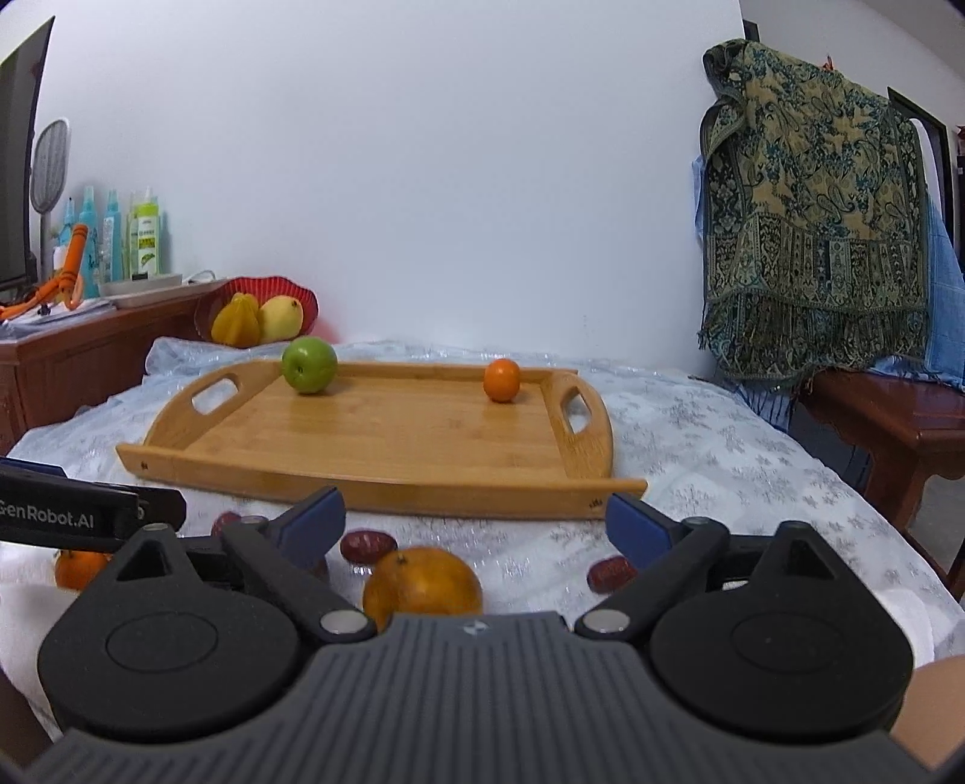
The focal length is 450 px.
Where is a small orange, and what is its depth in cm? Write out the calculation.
Pixel: (500, 379)
Endpoints: (501, 358), (501, 402)
Apparent span = 402 - 358 = 44 px
Actual span ≈ 4.2 cm
Depth = focal length · actual span / apparent span = 450 · 4.2 / 44 = 43.0 cm
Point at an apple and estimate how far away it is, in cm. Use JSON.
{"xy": [309, 363], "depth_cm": 41.6}
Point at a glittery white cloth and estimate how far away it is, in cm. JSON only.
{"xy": [711, 458], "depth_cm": 34.6}
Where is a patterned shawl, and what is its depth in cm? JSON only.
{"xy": [815, 199], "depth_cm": 59.7}
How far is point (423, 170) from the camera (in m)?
0.739
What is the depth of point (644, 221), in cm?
73.7
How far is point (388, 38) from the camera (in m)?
0.660
